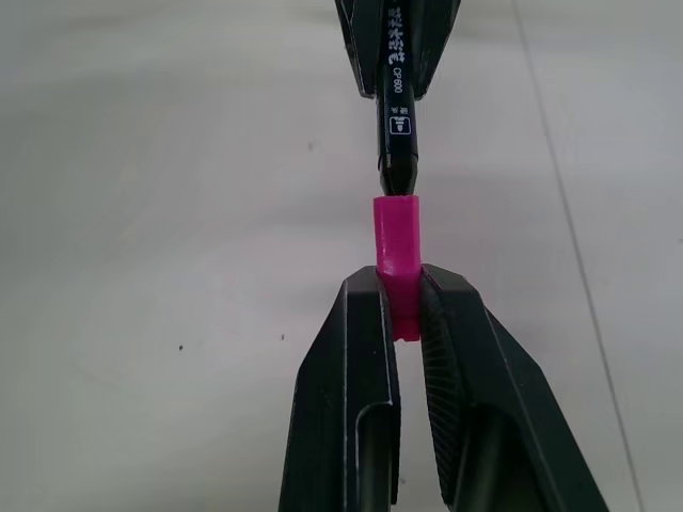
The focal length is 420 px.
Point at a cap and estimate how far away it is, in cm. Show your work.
Pixel: (396, 257)
Opposite edges: (396, 196), (400, 338)
Apparent size = sqrt((400 - 396)**2 + (338 - 196)**2) = 142 px
True size ~ 3.2 cm
Distance = focal length * true size / apparent size = 420 * 3.2 / 142 = 9.5 cm
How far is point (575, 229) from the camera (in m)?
0.281
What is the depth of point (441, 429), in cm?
6.9
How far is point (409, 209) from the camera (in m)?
0.097
